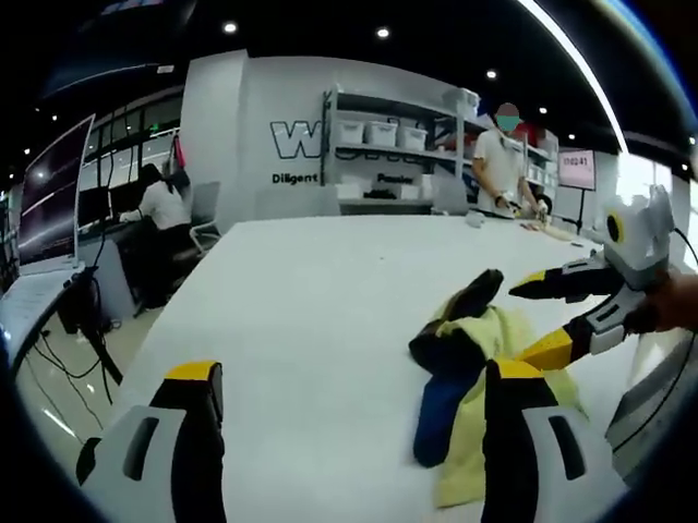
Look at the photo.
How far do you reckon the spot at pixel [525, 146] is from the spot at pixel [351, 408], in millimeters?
Straight line: 4064 millimeters.
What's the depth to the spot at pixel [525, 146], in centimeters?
255.6 centimeters or so.
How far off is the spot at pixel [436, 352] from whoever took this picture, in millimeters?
The camera is 247 millimeters from the spot at pixel [436, 352].
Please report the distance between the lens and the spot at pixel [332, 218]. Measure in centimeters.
That's 105.1 centimeters.
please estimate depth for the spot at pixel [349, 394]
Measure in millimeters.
The spot at pixel [349, 394] sits about 209 millimeters away.
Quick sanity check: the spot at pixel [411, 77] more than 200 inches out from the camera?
Nope.
